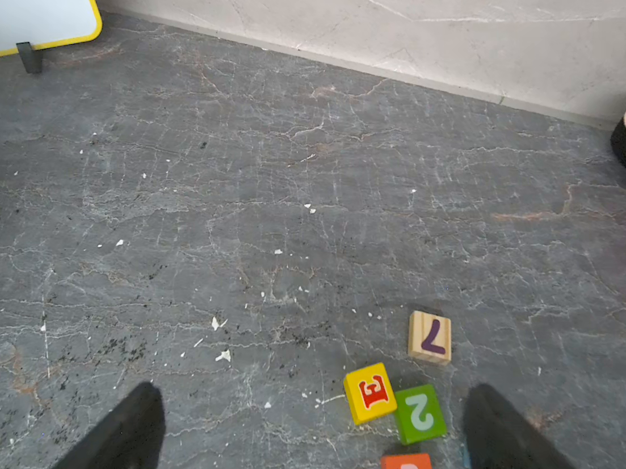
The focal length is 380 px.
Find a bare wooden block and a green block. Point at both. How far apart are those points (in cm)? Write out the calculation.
Bare wooden block: pixel (429, 329), depth: about 29.9 cm
Green block: pixel (421, 423), depth: about 26.0 cm
Difference across the image: about 4.9 cm
Depth difference = 29.9 - 26.0 = 3.9 cm
Distance = sqrt(difference across the image^2 + depth difference^2) = sqrt(4.9^2 + 3.9^2) = 6.3 cm
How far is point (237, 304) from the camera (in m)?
0.311
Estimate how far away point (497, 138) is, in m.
0.447
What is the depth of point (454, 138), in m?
0.441
